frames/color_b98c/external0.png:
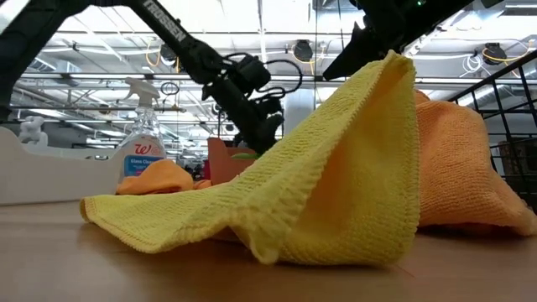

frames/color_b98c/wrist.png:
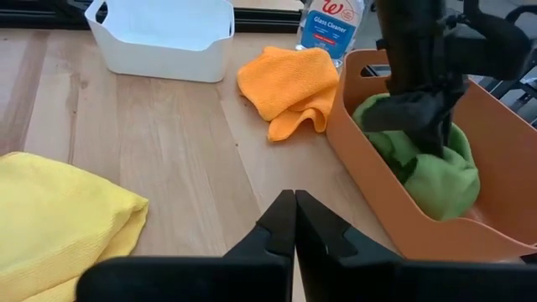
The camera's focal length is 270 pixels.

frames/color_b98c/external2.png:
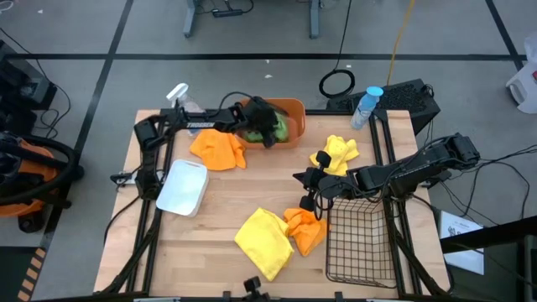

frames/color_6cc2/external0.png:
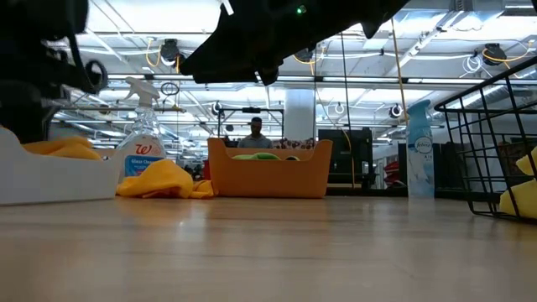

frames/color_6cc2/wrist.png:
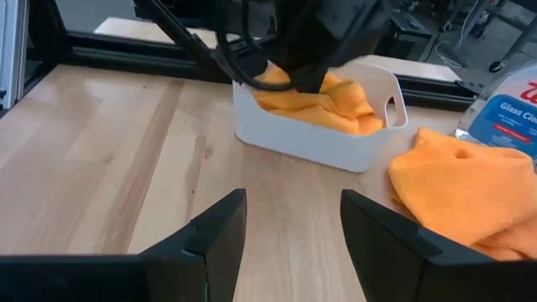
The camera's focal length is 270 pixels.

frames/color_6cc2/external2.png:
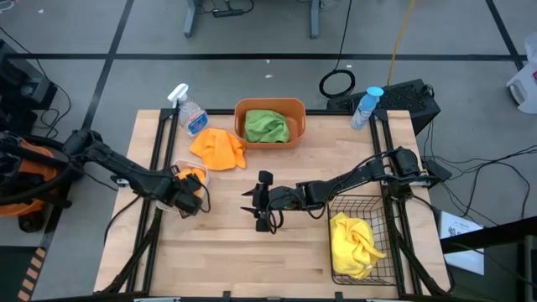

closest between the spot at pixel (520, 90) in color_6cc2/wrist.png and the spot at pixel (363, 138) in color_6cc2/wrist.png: The spot at pixel (363, 138) in color_6cc2/wrist.png.
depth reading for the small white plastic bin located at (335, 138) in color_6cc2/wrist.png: 297 millimetres.
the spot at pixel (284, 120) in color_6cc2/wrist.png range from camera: 294 millimetres.
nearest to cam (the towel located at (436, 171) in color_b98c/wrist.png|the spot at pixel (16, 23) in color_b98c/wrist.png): The towel located at (436, 171) in color_b98c/wrist.png.
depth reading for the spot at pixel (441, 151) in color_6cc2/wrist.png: 320 millimetres.
